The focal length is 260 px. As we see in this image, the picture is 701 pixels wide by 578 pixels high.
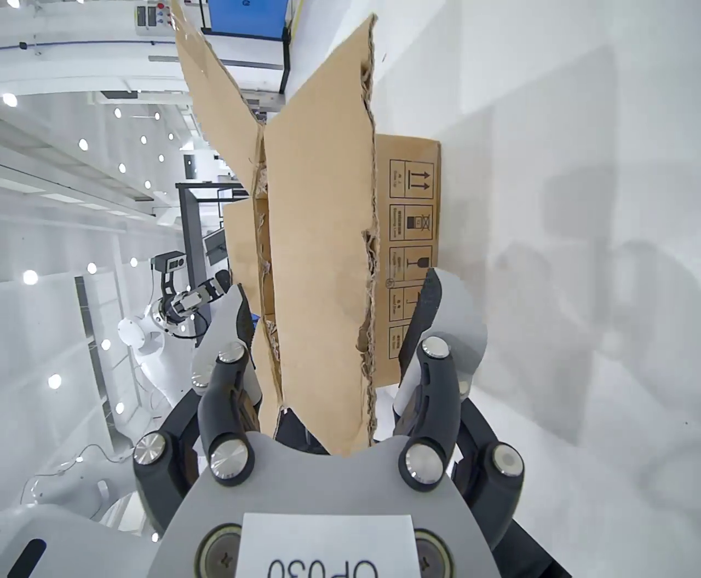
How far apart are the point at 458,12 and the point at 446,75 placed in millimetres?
47

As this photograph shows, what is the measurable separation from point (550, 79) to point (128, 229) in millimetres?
6874

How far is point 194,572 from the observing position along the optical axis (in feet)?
0.140

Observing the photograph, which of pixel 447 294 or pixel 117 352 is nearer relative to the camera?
pixel 447 294

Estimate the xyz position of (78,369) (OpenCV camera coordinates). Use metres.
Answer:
(-3.954, 1.298, 4.003)

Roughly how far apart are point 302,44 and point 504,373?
4.017 metres

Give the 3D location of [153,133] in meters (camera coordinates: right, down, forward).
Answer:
(-3.579, -3.086, 5.144)

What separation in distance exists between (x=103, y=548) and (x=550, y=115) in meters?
0.710

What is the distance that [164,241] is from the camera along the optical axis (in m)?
6.187

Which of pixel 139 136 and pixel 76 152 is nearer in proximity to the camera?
pixel 76 152

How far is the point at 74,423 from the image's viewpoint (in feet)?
12.469

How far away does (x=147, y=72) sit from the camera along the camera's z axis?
3.128 m

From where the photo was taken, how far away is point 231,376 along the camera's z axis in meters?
0.080

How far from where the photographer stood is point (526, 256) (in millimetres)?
169

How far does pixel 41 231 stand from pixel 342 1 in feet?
15.726

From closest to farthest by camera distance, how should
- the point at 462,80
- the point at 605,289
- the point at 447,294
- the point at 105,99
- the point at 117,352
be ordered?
the point at 447,294 < the point at 605,289 < the point at 462,80 < the point at 105,99 < the point at 117,352

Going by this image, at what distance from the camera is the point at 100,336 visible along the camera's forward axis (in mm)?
4538

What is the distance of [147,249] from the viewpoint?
578.9 centimetres

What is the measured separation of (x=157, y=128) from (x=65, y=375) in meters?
4.726

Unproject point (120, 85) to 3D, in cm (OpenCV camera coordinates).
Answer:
(-275.7, -265.7, 323.7)

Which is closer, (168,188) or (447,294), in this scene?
(447,294)

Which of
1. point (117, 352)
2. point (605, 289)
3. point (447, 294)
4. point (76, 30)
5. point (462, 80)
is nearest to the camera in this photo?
point (447, 294)

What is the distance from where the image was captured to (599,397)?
13.1 centimetres
